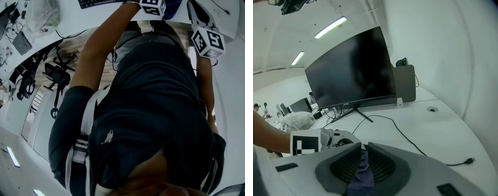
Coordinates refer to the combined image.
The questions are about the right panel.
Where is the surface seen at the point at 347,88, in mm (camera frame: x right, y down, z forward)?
(-164, -57, 414)

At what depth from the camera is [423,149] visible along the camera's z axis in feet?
0.631

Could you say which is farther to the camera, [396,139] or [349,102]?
[349,102]

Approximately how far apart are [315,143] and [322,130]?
1.34 inches

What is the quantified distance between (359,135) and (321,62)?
0.510m

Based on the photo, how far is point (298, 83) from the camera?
3.047 metres

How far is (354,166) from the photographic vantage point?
7.0cm

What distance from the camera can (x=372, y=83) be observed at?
15.06 inches

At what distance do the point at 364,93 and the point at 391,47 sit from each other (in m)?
3.059

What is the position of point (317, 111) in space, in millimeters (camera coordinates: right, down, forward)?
(-655, 143, 659)

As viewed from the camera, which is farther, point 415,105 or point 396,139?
point 415,105

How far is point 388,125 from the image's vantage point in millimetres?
341

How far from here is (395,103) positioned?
526mm

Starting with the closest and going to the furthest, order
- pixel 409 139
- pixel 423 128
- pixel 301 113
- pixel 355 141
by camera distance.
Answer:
pixel 355 141 → pixel 409 139 → pixel 423 128 → pixel 301 113

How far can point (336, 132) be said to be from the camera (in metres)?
0.163

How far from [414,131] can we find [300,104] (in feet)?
4.530

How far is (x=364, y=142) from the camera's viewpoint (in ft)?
0.878
